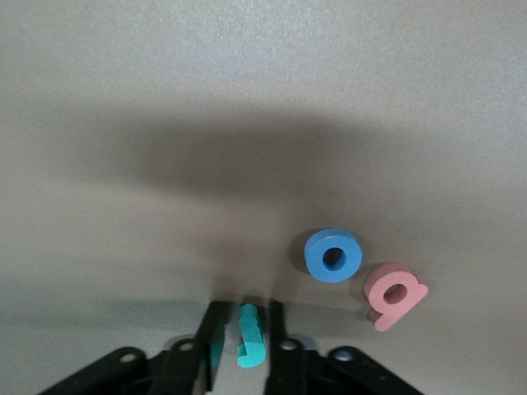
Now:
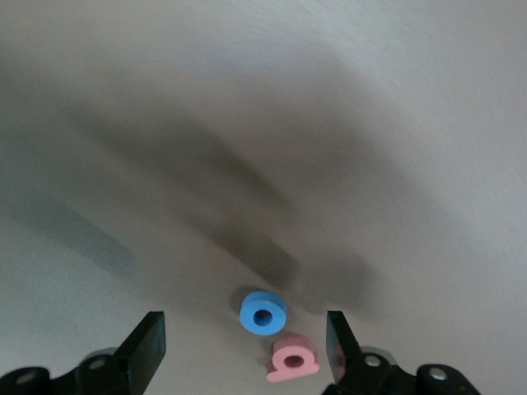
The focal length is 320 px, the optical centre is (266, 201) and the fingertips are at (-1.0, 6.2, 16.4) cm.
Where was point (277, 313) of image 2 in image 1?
[347, 245]
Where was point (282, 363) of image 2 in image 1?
[383, 303]
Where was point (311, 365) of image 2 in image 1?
[417, 289]
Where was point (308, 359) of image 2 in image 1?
[409, 283]
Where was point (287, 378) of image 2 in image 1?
[399, 317]
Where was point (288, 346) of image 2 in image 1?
[379, 280]
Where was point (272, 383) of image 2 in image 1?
[385, 331]
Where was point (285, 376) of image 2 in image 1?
[395, 316]
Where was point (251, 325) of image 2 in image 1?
[326, 274]
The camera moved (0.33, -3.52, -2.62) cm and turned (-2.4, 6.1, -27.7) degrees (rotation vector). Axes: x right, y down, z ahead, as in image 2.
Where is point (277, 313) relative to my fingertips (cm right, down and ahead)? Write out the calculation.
Match in image 1: (347, 245)
Lens distortion: small
Corrected for the turn = (347, 245) rotated by (2.4, -6.1, 27.7) degrees = (287, 255)
Disparity in y = 255 - 313 = -58 px
Pixels from centre = 255 - 201 = 54 px
Depth = (focal length * move down - pixels from centre * move ahead) / disparity = (320 * (-3.52) - 54 * (-2.62)) / (-58) = (-1126.4 - (-141.48)) / (-58) = -984.92 / (-58) = 17.0 cm
Right of the camera = (x - centre x) * depth / focal length = (277 - 266) * 17.0 / 320 = 0.6 cm
Down from the camera = (y - centre y) * depth / focal length = (313 - 201) * 17.0 / 320 = 6.0 cm
From the fingertips = (right, down, depth) - fingertips = (0.6, 6.0, 17.0) - (-1.0, 6.2, 16.4) = (1.6, -0.2, 0.6) cm
Between the fingers? maybe
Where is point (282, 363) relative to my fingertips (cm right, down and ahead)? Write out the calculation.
Match in image 1: (383, 303)
Lens distortion: small
Corrected for the turn = (383, 303) rotated by (2.4, -6.1, 27.7) degrees = (291, 320)
Disparity in y = 320 - 363 = -43 px
Pixels from centre = 320 - 201 = 119 px
Depth = (focal length * move down - pixels from centre * move ahead) / disparity = (320 * (-3.52) - 119 * (-2.62)) / (-43) = (-1126.4 - (-311.78)) / (-43) = -814.62 / (-43) = 18.9 cm
Right of the camera = (x - centre x) * depth / focal length = (282 - 266) * 18.9 / 320 = 0.9 cm
Down from the camera = (y - centre y) * depth / focal length = (363 - 201) * 18.9 / 320 = 9.6 cm
From the fingertips = (right, down, depth) - fingertips = (0.9, 9.6, 18.9) - (-1.0, 6.2, 16.4) = (1.9, 3.4, 2.5) cm
Between the fingers? no
